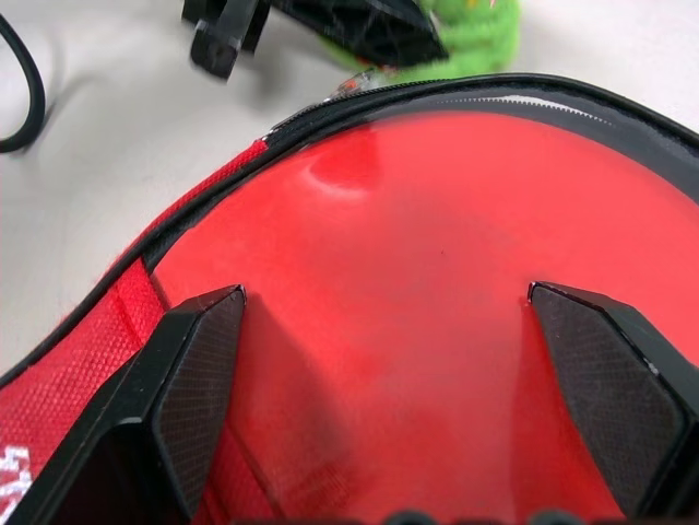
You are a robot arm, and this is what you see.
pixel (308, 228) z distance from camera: 11.6 centimeters
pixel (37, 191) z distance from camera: 16.5 centimeters
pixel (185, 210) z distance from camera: 11.7 centimeters
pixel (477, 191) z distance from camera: 12.1 centimeters
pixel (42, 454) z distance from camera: 8.9 centimeters
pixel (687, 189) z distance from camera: 12.6 centimeters
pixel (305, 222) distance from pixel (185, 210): 3.3 centimeters
